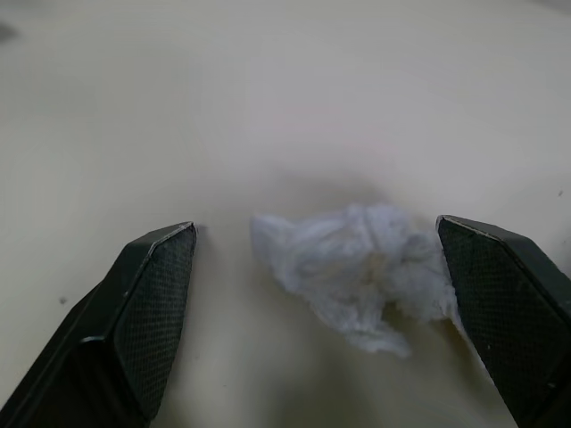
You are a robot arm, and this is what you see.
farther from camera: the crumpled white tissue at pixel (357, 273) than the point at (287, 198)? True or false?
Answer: False.
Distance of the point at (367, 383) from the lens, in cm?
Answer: 8.3
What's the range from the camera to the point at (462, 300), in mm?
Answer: 82
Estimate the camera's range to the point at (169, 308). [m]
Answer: 0.078
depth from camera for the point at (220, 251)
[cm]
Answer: 10.1
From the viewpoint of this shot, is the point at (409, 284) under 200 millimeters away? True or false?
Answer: True.
